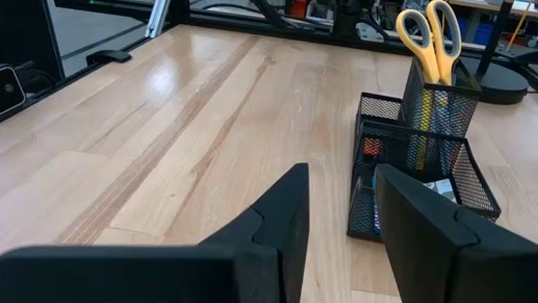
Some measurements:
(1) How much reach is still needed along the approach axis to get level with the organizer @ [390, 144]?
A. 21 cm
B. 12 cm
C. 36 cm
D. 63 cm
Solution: A.
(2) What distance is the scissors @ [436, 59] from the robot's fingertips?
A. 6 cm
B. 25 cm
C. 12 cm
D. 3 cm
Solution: B.
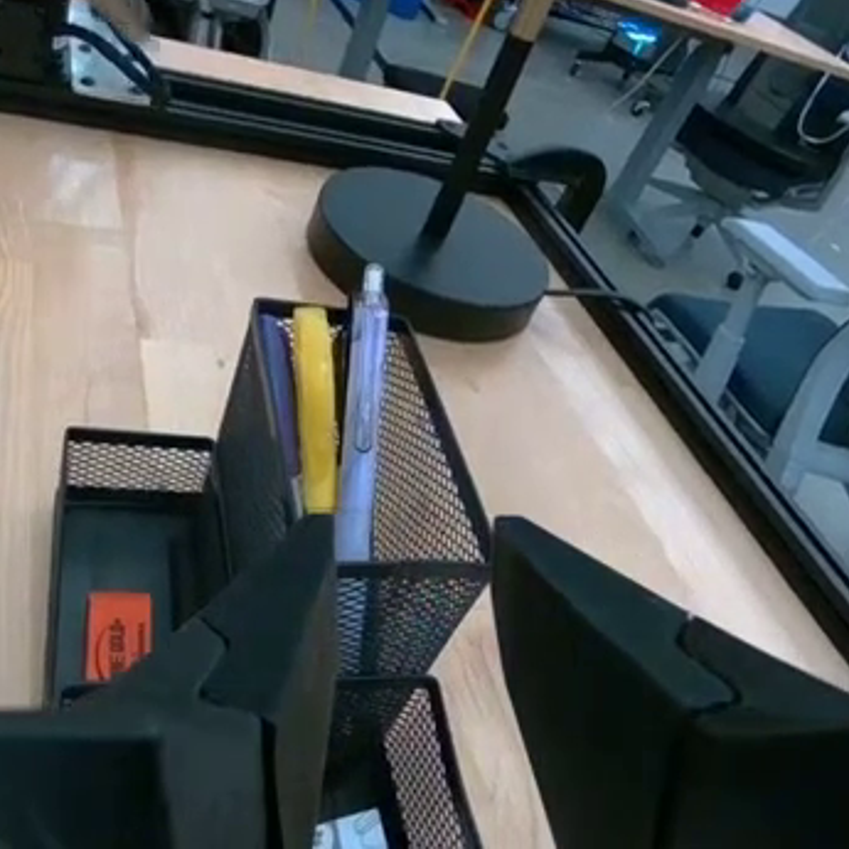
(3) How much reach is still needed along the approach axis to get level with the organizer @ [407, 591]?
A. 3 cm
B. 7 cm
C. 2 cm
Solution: B.
